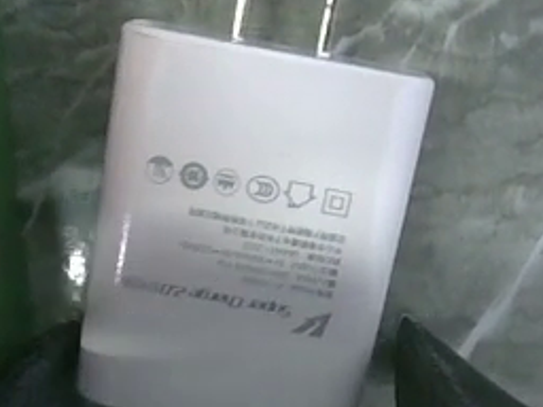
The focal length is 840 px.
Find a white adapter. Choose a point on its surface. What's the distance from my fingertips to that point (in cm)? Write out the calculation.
Where the fingertips would meet: at (236, 344), depth: about 14.9 cm
White adapter: at (257, 162), depth: about 12.1 cm
Forward = object depth - fingertip depth = 12.1 - 14.9 = -2.8 cm
Right of the fingertips: about 0.4 cm
Down from the fingertips: about -3.0 cm
Distance = sqrt(forward^2 + right^2 + down^2) = sqrt((-2.8)^2 + 0.4^2 + (-3.0)^2) = 4.1 cm
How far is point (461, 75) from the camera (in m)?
0.138
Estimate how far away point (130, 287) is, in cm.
12.7
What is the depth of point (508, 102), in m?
0.139
